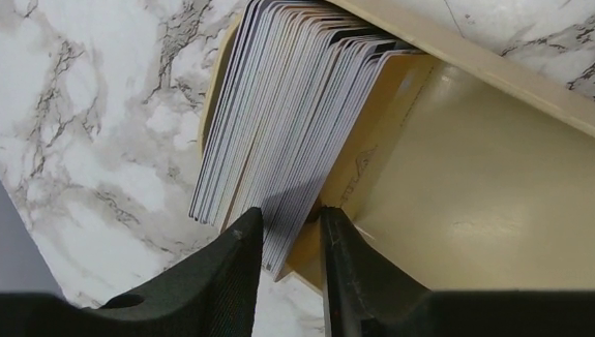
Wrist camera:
Tell me the distance from the viewpoint to point (241,113). Use millimetres.
Answer:
140 mm
What is the depth value of the beige oval tray seen at (543,93)? Use millimetres.
Answer:
120 mm
depth from camera for the credit cards seen at (295,114)
Use millimetres.
Answer:
130 mm
checking depth order, point (186,148) or point (123,176) nearer the camera?
Answer:
point (186,148)
